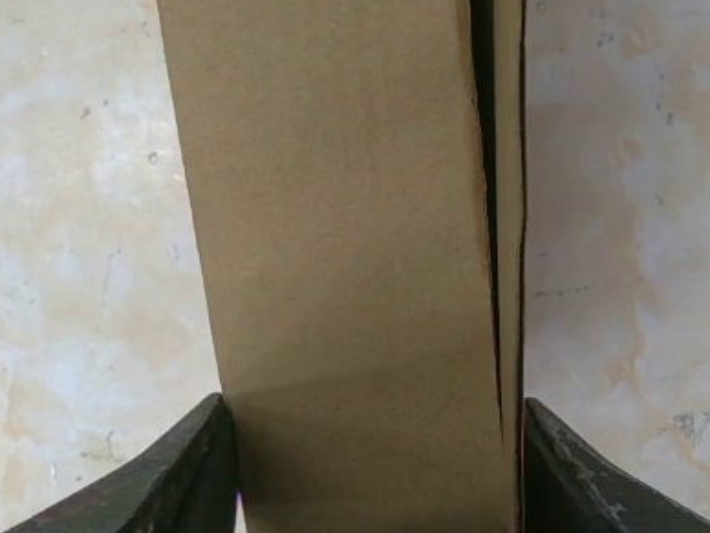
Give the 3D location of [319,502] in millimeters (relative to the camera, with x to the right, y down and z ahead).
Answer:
(-6, 40, 134)

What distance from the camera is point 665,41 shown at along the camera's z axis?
0.694 ft

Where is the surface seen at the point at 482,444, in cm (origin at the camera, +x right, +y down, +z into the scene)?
(2.0, 2.8, 12.5)

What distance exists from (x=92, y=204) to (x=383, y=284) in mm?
137

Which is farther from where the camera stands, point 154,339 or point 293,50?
point 154,339

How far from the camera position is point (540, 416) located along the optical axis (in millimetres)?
130

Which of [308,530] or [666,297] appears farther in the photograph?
[666,297]

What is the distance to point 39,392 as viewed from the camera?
0.811 ft

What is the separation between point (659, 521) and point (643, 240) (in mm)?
147

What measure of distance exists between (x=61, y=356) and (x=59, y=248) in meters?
0.033

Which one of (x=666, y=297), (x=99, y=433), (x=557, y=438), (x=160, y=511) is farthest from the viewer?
(x=99, y=433)

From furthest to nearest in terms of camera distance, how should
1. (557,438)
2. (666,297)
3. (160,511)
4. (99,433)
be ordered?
(99,433) > (666,297) > (557,438) > (160,511)

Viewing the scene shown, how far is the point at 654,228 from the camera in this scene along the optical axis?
0.220m

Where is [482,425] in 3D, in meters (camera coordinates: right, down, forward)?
(0.020, 0.025, 0.124)

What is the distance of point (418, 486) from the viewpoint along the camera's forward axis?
128 mm

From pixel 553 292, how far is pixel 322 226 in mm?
118

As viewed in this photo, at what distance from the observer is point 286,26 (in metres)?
0.123

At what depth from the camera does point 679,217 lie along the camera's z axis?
0.219 meters

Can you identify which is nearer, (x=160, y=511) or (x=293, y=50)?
(x=160, y=511)

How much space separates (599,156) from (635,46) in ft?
0.100

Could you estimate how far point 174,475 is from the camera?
0.103 meters

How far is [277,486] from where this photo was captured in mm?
136
